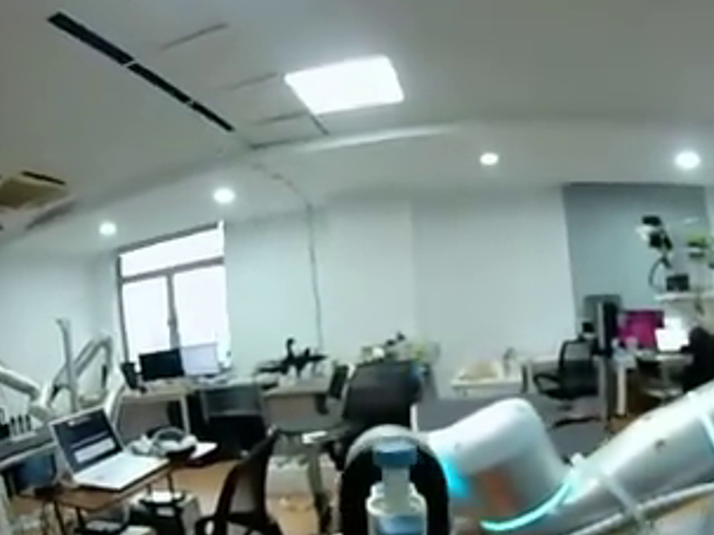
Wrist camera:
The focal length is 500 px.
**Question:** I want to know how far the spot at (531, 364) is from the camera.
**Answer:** 428.1cm

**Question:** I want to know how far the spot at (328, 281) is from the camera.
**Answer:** 516.3cm

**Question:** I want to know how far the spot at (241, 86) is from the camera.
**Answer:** 275.6cm

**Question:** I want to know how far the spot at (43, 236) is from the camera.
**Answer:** 451.4cm

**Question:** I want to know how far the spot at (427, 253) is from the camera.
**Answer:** 507.6cm

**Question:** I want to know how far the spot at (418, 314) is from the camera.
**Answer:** 503.6cm

